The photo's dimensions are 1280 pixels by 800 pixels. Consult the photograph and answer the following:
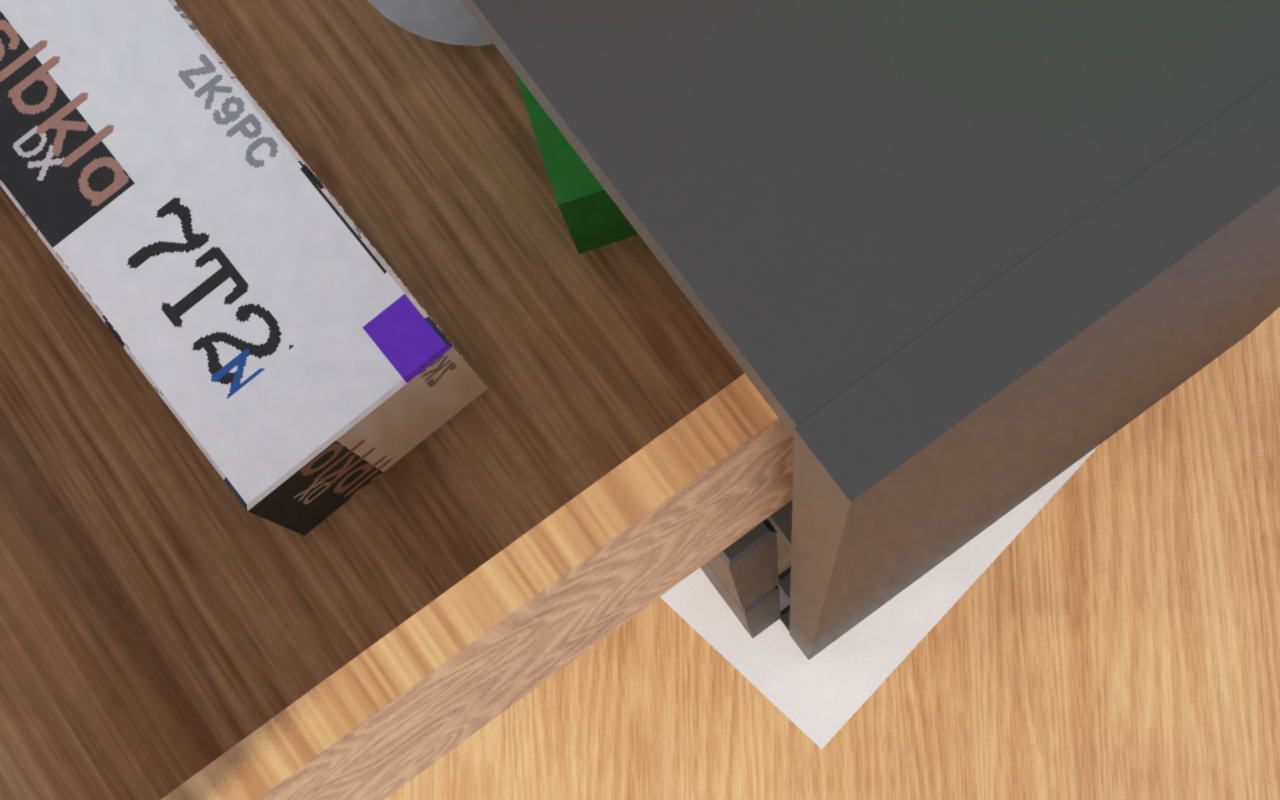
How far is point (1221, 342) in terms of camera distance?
522mm

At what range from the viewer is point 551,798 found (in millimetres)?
608

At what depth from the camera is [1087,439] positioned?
50.5 centimetres

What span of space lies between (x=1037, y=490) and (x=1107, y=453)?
0.029 m

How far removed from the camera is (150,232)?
0.319 metres

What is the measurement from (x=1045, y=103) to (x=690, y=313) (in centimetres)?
13.9

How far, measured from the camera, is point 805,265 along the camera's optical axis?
8.45 inches

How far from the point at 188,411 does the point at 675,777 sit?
0.334m

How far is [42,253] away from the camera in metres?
0.362

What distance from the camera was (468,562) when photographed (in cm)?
34.2

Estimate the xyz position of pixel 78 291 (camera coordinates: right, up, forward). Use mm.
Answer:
(-115, 22, 360)

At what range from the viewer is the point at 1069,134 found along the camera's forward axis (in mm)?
215

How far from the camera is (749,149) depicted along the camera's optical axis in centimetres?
21.8

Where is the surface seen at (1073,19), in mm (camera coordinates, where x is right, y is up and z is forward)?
(54, 47, 218)

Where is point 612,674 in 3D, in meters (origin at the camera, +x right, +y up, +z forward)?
(-0.010, -0.096, 0.614)

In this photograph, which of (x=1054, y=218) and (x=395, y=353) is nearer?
(x=1054, y=218)

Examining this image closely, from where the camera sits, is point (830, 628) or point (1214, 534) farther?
point (1214, 534)

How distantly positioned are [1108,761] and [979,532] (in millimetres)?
89

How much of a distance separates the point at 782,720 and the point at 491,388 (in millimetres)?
292

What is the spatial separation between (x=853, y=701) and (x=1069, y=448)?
0.162 m

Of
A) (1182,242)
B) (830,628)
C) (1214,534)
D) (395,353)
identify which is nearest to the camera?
(1182,242)

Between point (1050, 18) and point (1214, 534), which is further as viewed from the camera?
point (1214, 534)

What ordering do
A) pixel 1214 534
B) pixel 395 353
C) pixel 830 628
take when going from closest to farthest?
pixel 395 353 → pixel 830 628 → pixel 1214 534
